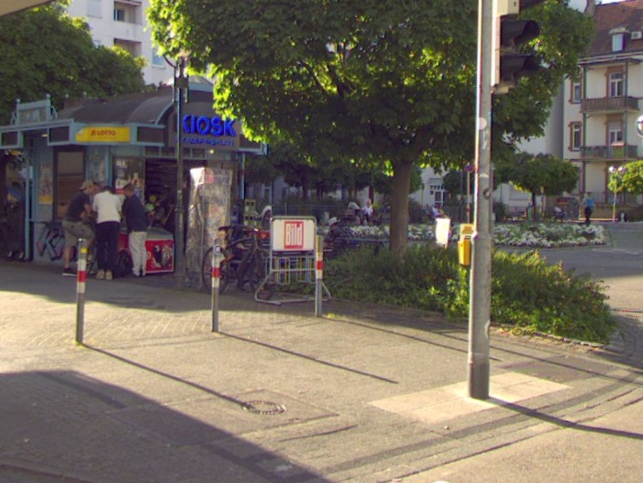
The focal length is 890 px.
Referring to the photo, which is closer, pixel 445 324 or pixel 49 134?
pixel 445 324

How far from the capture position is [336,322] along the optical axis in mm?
9819

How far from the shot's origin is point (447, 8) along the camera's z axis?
10.2 metres

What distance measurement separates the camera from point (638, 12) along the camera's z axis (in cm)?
8024

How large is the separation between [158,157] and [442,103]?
8.24 meters

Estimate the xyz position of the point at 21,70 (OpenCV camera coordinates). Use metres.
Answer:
(-6.58, -3.60, 18.74)

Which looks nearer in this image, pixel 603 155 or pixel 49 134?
pixel 49 134

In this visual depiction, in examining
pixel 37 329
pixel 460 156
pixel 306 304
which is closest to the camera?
pixel 37 329

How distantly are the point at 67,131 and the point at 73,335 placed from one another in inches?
331

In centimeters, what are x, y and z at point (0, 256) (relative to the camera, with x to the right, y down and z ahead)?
(-739, 34, 1976)

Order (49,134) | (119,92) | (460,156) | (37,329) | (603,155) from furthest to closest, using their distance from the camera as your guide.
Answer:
(603,155) > (119,92) > (49,134) > (460,156) > (37,329)

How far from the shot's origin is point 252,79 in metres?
12.9

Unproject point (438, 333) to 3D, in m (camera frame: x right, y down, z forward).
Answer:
(1.19, 0.93, 9.69)

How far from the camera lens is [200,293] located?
40.7ft

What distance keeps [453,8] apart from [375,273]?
145 inches

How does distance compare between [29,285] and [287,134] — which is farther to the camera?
[287,134]

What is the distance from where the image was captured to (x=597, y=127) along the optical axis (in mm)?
79735

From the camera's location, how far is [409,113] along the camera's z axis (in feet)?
43.5

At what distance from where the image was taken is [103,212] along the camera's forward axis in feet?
49.5

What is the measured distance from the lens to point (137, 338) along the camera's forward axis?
837 cm

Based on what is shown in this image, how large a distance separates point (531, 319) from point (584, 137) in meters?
73.6

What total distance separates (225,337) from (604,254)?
763 inches

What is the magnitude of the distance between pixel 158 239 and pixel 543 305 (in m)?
8.17
